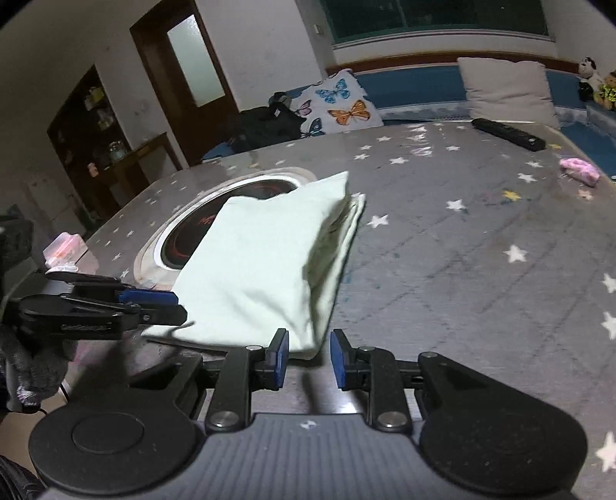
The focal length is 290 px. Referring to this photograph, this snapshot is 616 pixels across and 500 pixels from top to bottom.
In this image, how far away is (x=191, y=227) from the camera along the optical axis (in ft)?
1.473

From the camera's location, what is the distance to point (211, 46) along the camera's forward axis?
1733 millimetres

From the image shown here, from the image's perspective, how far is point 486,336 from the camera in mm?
157

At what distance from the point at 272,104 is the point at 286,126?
0.353 m

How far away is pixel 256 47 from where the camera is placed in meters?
1.688

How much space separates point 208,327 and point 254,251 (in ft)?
0.268

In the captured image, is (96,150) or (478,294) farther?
(96,150)

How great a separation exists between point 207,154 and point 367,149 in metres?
1.403

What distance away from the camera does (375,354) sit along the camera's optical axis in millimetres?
92

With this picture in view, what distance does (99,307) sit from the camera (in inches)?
6.63

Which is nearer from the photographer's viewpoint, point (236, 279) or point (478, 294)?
point (478, 294)

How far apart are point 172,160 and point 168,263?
9.504 ft

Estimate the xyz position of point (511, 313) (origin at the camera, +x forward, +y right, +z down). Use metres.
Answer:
(0.161, 0.142, 0.034)

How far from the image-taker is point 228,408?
60 mm

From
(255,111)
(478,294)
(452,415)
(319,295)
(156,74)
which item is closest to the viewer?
(452,415)

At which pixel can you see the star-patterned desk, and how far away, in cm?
[481,238], 22.4 cm

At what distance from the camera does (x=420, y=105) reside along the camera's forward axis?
59.04 inches

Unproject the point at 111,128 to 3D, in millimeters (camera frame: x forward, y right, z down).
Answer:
(2698, -2514, -1753)
